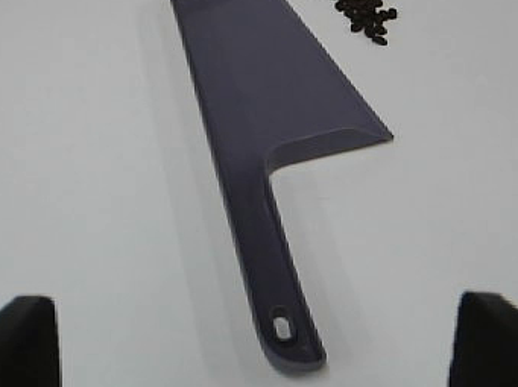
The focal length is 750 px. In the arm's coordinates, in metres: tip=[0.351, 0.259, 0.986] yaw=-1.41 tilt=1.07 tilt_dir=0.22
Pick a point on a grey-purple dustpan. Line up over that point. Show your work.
Grey-purple dustpan: at (265, 99)
Where the gripper would land: below the picture
Error right in the picture: about -0.011 m
Error up in the picture: about 0.305 m
Picture right, in the arm's axes = (cos(yaw), sin(yaw)) = (cos(-1.41), sin(-1.41)) = (0.160, -0.987)
Picture up, in the arm's axes = (-sin(yaw), cos(yaw)) = (0.987, 0.160)
Move = error right * picture right + error up * picture up = -0.011 * (0.160, -0.987) + 0.305 * (0.987, 0.160) = (0.299, 0.060) m
New position = tip + move = (0.351, 0.259) + (0.299, 0.060) = (0.650, 0.319) m
Length of the move = sqrt(0.299^2 + 0.060^2) = 0.305 m
Lined up before the move (within 0.02 m)? 0.305 >= 0.02, so no
